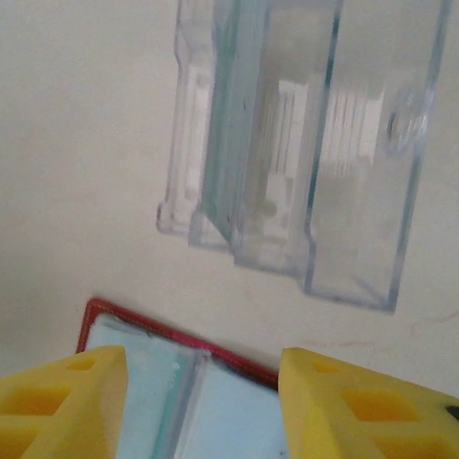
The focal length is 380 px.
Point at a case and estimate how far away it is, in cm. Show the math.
Location: (305, 96)
Endpoints: (175, 113), (422, 156)
Apparent size = √((422 − 175)² + (156 − 113)²) = 251 px
Actual size ≈ 12.8 cm
Distance from the camera = focal length × actual size / apparent size = 380 × 12.8 / 251 = 19.4 cm
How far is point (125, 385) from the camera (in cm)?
9.4
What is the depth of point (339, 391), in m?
0.069
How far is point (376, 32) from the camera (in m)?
0.178
